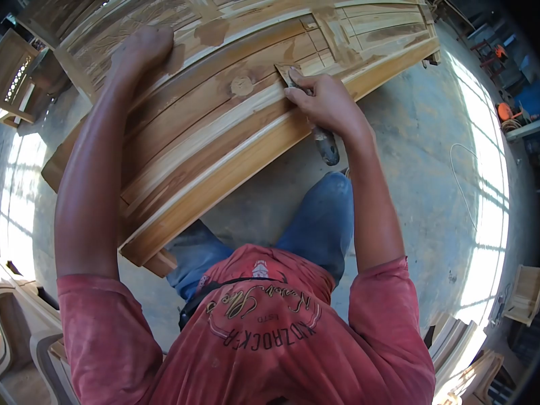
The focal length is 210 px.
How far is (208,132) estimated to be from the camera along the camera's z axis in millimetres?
289

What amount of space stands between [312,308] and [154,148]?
13.69 inches

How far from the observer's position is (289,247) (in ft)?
1.780

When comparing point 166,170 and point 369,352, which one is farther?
point 166,170

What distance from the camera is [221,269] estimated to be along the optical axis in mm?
496

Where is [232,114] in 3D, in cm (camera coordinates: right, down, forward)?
(-5.5, -13.5, 29.4)

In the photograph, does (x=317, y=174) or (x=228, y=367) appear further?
(x=317, y=174)

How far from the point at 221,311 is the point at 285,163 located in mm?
657

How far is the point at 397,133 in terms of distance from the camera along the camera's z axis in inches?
36.35

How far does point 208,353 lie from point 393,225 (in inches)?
11.88

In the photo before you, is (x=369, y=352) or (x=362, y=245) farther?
(x=362, y=245)

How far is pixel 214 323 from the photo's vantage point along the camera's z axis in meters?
0.261

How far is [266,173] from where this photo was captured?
0.831 meters

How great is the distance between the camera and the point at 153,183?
11.13 inches

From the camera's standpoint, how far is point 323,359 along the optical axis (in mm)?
184

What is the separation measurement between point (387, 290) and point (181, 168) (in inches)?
14.05

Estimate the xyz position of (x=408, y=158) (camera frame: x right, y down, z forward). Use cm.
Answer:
(75.1, -24.2, 92.0)

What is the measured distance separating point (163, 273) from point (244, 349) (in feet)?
0.794

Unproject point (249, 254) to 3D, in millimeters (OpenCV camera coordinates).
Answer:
(-52, 137, 534)

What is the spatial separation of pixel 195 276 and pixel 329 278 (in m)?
0.345

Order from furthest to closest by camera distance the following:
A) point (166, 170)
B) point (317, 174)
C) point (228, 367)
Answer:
point (317, 174) > point (166, 170) > point (228, 367)

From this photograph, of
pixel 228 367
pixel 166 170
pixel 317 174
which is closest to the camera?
pixel 228 367

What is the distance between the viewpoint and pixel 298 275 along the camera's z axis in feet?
1.533
